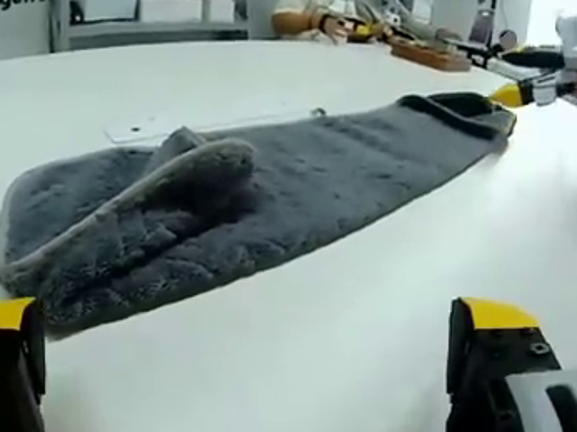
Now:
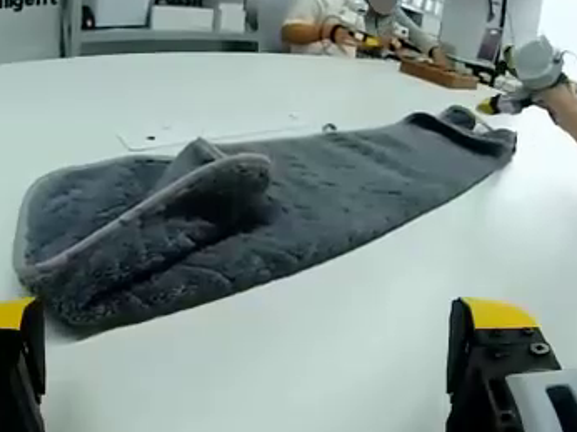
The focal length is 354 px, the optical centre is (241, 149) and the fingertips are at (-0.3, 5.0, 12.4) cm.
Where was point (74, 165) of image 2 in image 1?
[56, 160]
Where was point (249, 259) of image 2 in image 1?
[233, 250]
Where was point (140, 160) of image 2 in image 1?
[123, 152]
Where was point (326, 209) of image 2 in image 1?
[314, 195]
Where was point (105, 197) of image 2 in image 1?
[86, 191]
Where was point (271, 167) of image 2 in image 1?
[256, 154]
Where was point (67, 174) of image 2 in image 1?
[49, 169]
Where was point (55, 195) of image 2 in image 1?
[37, 191]
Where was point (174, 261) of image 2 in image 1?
[153, 254]
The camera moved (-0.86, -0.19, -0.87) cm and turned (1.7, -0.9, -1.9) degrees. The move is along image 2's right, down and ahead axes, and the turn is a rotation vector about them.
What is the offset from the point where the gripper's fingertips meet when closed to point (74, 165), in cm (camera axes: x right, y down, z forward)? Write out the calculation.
Same point in image 1: (56, 160)
Lens distortion: too large to triangulate
Depth ~ 28.7 cm
Right of the camera ~ -14.8 cm
Down from the camera ~ 1.5 cm
From the fingertips = (right, down, depth) - fingertips = (-14.8, 1.5, 28.7) - (-0.3, 5.0, 12.4) = (-14.5, -3.5, 16.3) cm
Would the fingertips close on that exact spot? no
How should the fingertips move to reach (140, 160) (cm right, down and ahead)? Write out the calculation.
Same point in image 1: (123, 152)
Lens distortion: too large to triangulate
Depth ~ 30.8 cm
Right of the camera ~ -9.0 cm
Down from the camera ~ 1.1 cm
From the fingertips = (right, down, depth) - fingertips = (-9.0, 1.1, 30.8) - (-0.3, 5.0, 12.4) = (-8.7, -3.9, 18.4) cm
Would the fingertips close on that exact spot? no
